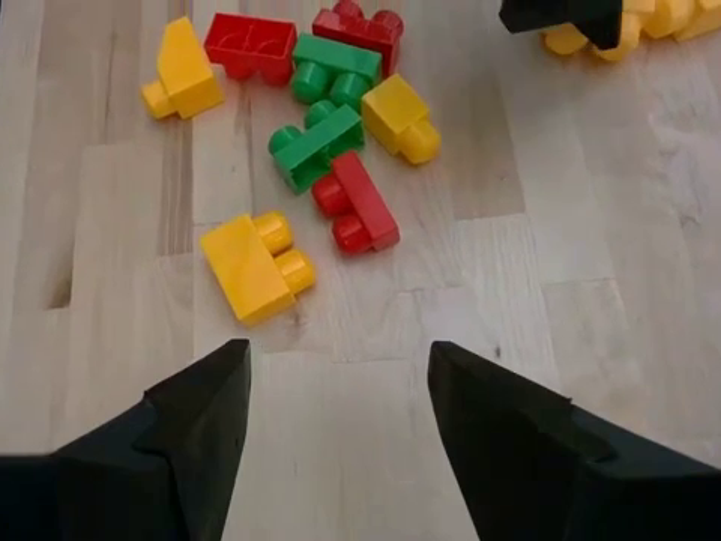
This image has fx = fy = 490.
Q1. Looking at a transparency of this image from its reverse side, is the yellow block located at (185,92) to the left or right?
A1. right

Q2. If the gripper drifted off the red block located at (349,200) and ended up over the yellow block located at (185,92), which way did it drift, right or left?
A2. left

